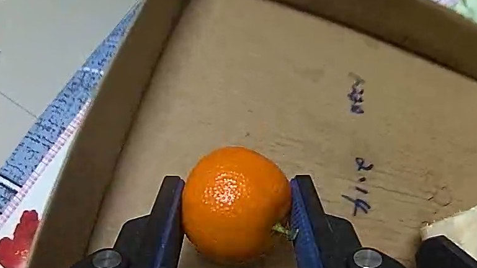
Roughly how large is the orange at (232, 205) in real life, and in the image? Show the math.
Real span ≈ 3.5 cm
Edges: (205, 256), (260, 154)
Span in pixels = √((260 - 205)² + (256 - 154)²) = 116 px
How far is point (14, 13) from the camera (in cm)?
110.9
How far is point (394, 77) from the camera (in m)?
0.20
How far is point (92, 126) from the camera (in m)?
0.12
